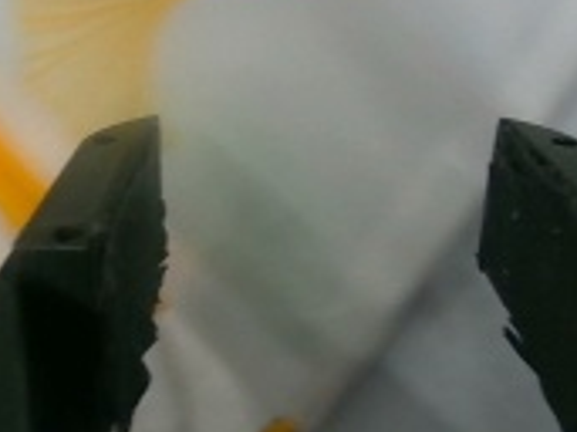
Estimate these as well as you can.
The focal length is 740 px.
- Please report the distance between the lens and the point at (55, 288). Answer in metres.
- The camera depth at the point at (55, 288) is 0.072 metres.
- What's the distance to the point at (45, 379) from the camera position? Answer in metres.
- The camera's distance to the point at (45, 379) comes out to 0.075 metres.
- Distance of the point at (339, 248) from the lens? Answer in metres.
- The image puts the point at (339, 248) at a depth of 0.128 metres.
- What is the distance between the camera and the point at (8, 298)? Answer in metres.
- The point at (8, 298) lies at roughly 0.069 metres from the camera.
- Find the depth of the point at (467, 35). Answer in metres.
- From where the picture was taken, the point at (467, 35) is about 0.136 metres away.
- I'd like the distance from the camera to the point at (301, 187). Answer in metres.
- The estimated depth of the point at (301, 187) from the camera is 0.131 metres.
